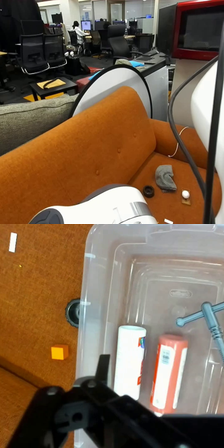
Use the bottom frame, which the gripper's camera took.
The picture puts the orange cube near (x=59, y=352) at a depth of 49.0 centimeters.
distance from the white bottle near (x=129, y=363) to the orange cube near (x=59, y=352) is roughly 15.6 centimeters
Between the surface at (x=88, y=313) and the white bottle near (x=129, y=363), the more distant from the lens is the white bottle near (x=129, y=363).
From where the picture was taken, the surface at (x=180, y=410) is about 46.7 centimeters away.
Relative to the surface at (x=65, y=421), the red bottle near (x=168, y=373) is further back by 30.9 centimeters.
